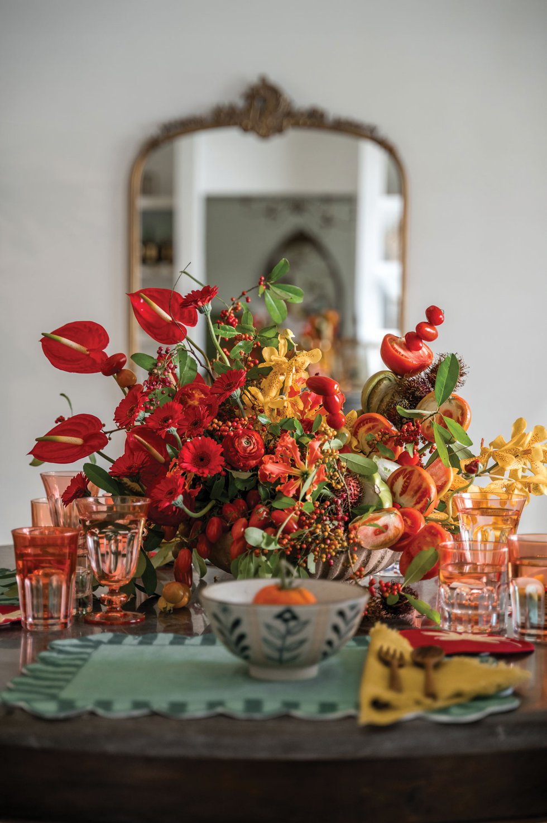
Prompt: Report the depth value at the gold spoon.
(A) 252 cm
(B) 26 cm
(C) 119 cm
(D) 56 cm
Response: C

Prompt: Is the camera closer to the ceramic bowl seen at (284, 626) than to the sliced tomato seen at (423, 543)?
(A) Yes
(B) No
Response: A

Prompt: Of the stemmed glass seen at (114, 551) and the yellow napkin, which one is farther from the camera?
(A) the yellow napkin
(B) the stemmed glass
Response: B

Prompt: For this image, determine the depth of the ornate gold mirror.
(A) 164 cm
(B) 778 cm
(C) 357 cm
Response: C

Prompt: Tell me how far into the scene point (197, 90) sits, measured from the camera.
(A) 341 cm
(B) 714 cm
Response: A

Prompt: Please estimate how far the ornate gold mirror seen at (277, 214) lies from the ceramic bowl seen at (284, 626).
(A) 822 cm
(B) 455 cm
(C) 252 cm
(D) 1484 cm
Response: C

